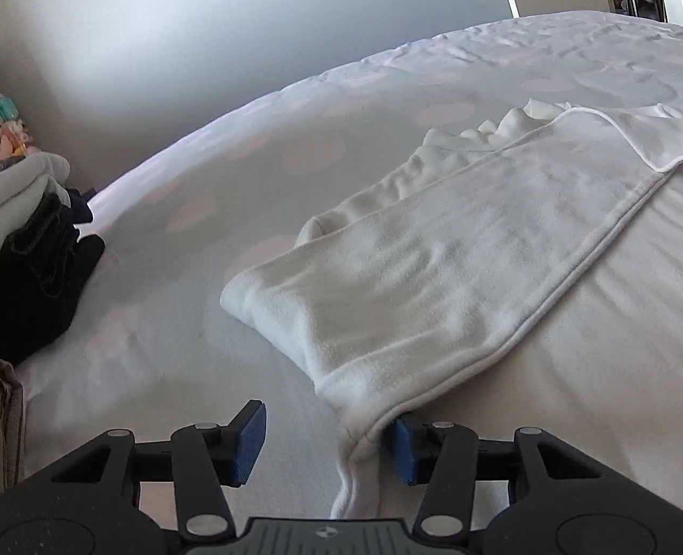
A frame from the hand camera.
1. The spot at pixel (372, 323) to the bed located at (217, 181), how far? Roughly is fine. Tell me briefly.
Estimated: 382 mm.
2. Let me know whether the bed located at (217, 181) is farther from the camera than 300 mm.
yes
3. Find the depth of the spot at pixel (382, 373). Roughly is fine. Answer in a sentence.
It's about 148 mm away.
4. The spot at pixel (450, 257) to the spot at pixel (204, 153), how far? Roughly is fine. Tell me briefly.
585 mm
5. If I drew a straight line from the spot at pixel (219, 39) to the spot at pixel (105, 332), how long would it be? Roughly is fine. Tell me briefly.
Straight line: 1673 mm.
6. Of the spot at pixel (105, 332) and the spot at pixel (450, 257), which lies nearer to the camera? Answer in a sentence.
The spot at pixel (450, 257) is in front.
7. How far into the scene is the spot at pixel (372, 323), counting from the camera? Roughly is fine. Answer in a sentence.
I'd estimate 193 mm.
